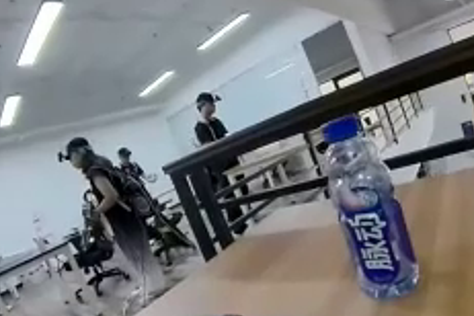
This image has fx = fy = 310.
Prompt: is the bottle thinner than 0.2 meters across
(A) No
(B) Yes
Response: B

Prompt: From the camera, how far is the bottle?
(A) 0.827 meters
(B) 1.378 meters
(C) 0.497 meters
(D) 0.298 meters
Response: D

